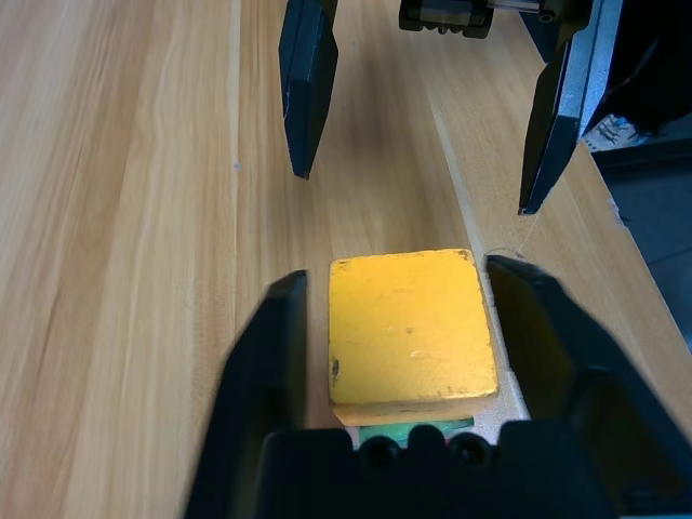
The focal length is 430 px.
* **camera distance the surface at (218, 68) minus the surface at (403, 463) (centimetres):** 27.5
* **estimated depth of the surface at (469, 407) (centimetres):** 10.7
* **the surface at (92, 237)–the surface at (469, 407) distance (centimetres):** 25.6
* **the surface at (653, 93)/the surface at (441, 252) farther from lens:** surface at (653, 93)
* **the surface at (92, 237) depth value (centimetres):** 26.8
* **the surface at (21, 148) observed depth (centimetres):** 30.8
